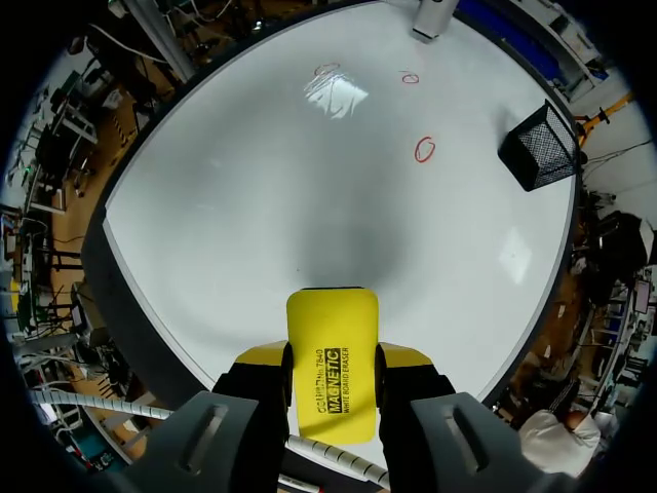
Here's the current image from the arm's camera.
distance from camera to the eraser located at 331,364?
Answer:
Depth: 9.6cm.
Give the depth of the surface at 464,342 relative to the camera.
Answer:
Estimated at 18.4cm.
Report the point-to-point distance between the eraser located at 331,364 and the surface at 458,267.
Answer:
Straight line: 16.1cm.
